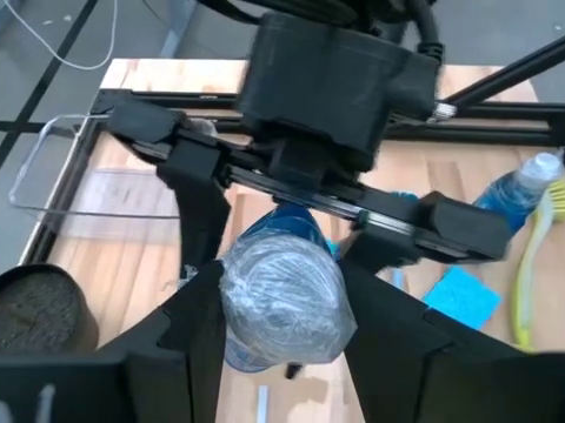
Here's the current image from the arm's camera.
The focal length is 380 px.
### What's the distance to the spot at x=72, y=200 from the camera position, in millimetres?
544

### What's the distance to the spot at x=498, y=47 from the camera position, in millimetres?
2114

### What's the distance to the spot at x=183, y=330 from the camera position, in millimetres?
65

